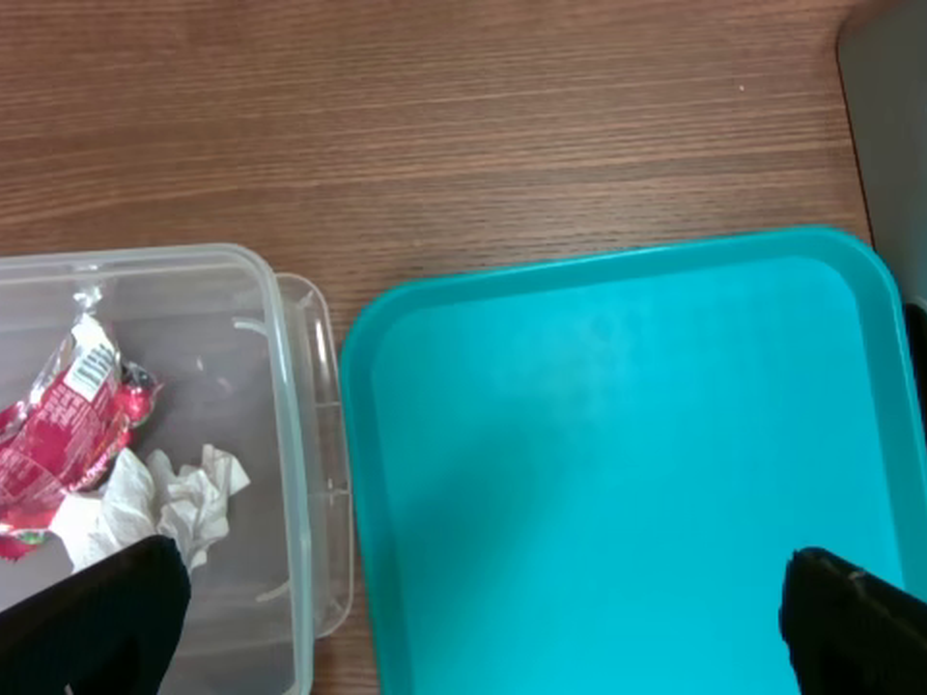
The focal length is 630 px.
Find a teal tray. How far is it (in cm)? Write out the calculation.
Location: (632, 412)
Edges: (357, 519), (924, 443)
Apparent span = sqrt((924 - 357)^2 + (519 - 443)^2) = 572 px
Actual span: about 30.3 cm
Distance from the camera = focal length * actual span / apparent span = 630 * 30.3 / 572 = 33.4 cm
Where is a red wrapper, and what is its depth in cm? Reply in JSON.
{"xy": [56, 437], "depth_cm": 29.7}
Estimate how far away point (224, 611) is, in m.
0.32
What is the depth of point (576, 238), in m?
0.35
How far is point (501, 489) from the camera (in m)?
0.34
